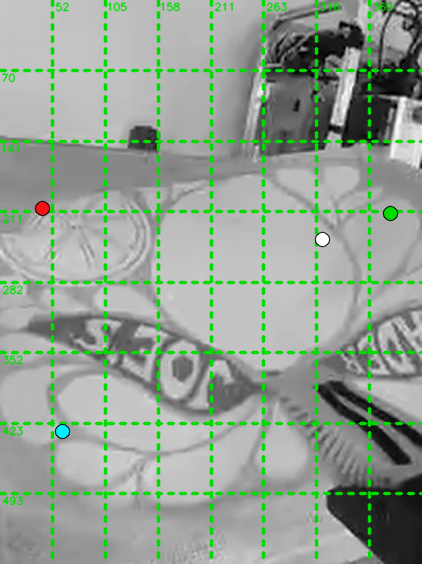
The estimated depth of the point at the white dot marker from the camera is 0.441 m.
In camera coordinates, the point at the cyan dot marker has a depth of 0.260 m.
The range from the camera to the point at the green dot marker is 0.440 m.
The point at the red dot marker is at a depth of 0.401 m.
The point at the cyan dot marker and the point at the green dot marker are 0.321 m apart.
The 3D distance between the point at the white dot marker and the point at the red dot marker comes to 0.242 m.
